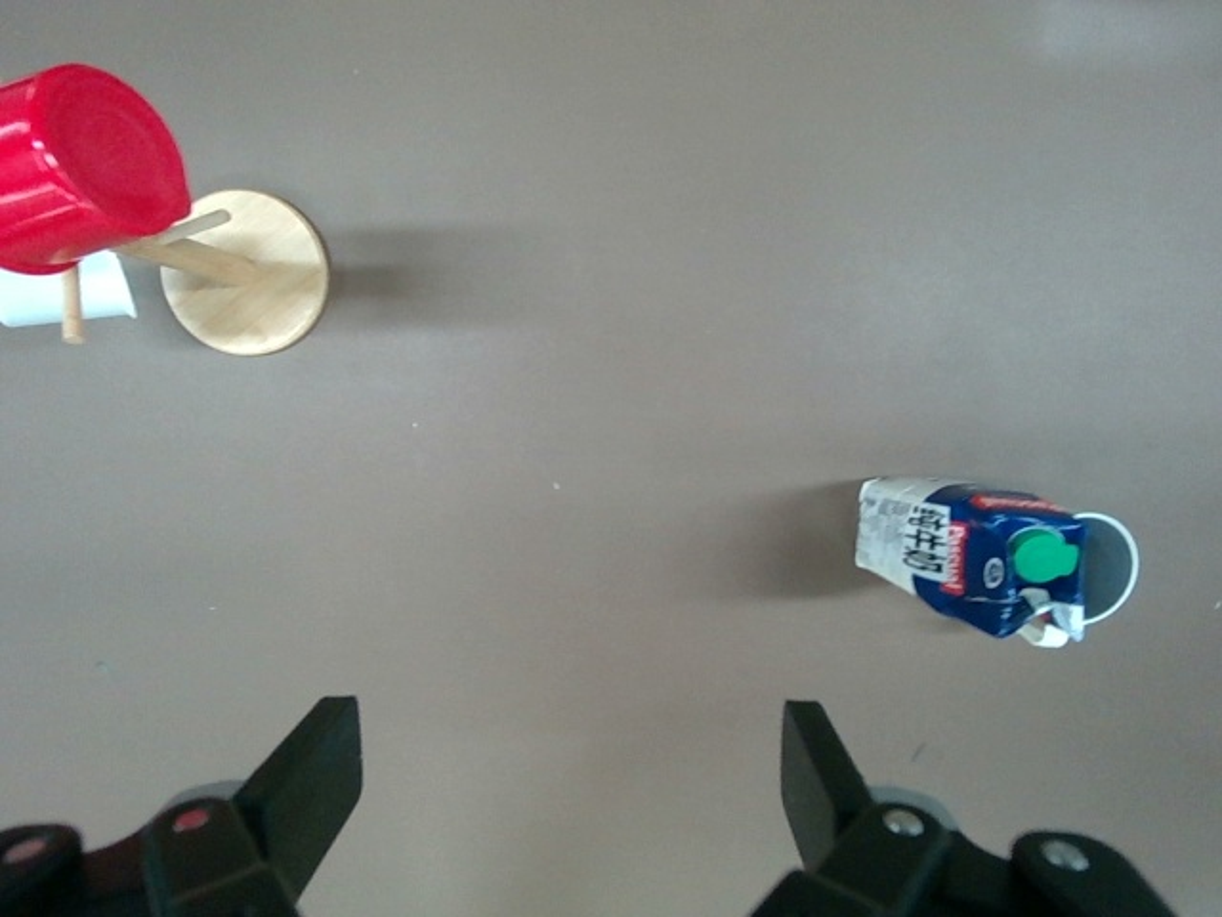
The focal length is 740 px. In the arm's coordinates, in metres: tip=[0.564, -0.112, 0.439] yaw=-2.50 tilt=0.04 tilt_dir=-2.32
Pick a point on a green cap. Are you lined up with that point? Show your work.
Green cap: at (1041, 553)
Where the gripper would land: (585, 499)
Gap right in the picture ≈ 0.264 m
Gap up in the picture ≈ -0.012 m
Picture right, in the arm's axes = (cos(yaw), sin(yaw)) = (cos(-2.50), sin(-2.50)) = (-0.801, -0.598)
Picture up, in the arm's axes = (-sin(yaw), cos(yaw)) = (0.598, -0.801)
Move = gap right · picture right + gap up · picture up = 0.264 · (-0.801, -0.598) + (-0.012) · (0.598, -0.801) = (-0.219, -0.148) m
Goal = tip + move = (0.564, -0.112) + (-0.219, -0.148) = (0.345, -0.260) m
Distance to move = √((-0.219)² + (-0.148)²) = 0.264 m
Lined up (within 0.02 m)? 0.264 ≥ 0.02, so no
